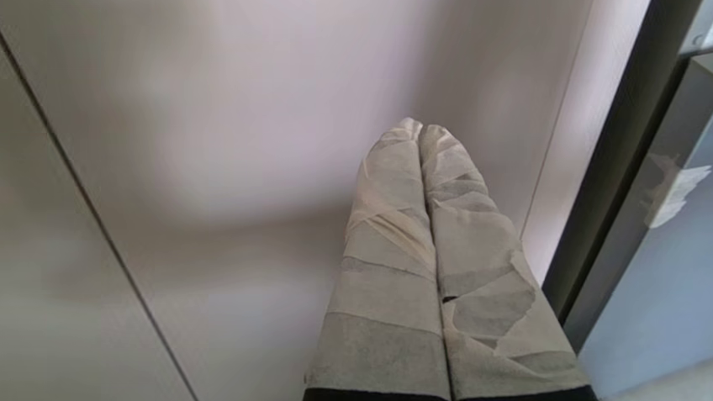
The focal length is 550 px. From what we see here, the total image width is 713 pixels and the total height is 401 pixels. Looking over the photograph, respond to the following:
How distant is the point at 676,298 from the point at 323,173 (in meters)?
0.602

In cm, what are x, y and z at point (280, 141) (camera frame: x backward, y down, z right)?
(-47.6, -5.2, -6.6)

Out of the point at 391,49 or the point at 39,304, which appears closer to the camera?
the point at 391,49

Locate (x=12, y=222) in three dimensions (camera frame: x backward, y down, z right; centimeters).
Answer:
(-45.7, 1.8, -28.5)

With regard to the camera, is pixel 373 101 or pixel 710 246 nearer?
pixel 373 101

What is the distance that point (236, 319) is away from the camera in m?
0.658

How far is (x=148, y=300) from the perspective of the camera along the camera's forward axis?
587 millimetres

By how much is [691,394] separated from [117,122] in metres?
1.186

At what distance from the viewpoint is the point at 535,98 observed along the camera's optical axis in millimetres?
527

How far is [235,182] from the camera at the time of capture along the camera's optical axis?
49.6 cm

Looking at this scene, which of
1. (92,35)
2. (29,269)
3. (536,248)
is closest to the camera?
(92,35)

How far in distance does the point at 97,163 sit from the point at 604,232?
594 millimetres

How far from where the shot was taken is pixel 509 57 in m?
0.479

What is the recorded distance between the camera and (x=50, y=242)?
0.487 m

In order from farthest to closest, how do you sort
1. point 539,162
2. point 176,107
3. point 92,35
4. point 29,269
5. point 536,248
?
point 536,248 → point 539,162 → point 29,269 → point 176,107 → point 92,35

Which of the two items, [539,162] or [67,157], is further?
[539,162]

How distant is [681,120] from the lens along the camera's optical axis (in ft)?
1.730

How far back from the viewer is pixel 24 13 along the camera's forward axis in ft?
1.107

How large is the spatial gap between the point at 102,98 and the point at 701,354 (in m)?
1.169

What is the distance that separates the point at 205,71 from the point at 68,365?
42.3 cm

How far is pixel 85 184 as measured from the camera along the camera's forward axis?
17.70 inches

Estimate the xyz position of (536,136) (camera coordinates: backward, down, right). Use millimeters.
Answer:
(-571, -69, 191)

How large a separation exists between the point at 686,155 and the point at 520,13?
235mm
